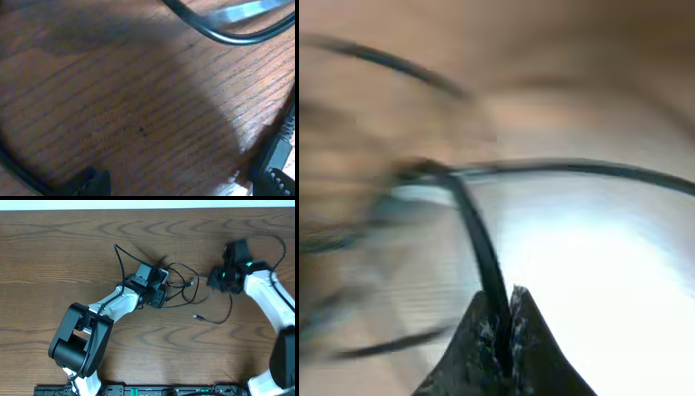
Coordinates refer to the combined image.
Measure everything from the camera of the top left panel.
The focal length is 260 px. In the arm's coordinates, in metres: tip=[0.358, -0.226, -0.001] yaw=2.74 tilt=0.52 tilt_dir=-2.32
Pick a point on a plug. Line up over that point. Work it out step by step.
Plug: pixel (276, 147)
Where the gripper would land: (176, 176)
Gap right in the picture: about 0.041 m
Gap up in the picture: about 0.012 m
Picture right, in the arm's axes = (cos(yaw), sin(yaw)) = (cos(2.74), sin(2.74)) = (-0.920, 0.391)
Picture up, in the arm's axes = (-sin(yaw), cos(yaw)) = (-0.391, -0.920)
Move = gap right * picture right + gap up * picture up = 0.041 * (-0.920, 0.391) + 0.012 * (-0.391, -0.920) = (-0.042, 0.005) m
New position = tip + move = (0.358, -0.226) + (-0.042, 0.005) = (0.316, -0.221) m
Distance to move = sqrt((-0.042)^2 + 0.005^2) = 0.042 m
Lined up before the move (within 0.02 m)? 0.042 >= 0.02, so no
